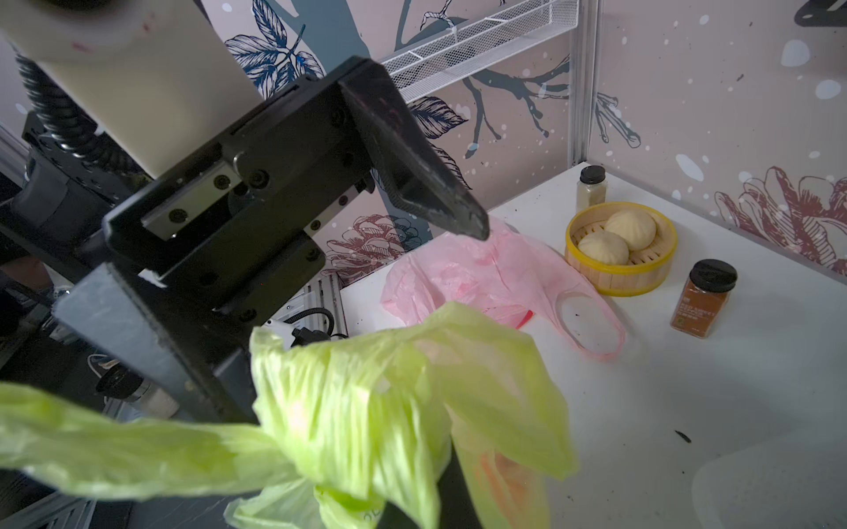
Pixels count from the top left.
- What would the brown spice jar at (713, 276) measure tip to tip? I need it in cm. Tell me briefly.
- About 10.8 cm.
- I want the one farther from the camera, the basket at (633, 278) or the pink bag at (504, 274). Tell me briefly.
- Looks like the pink bag.
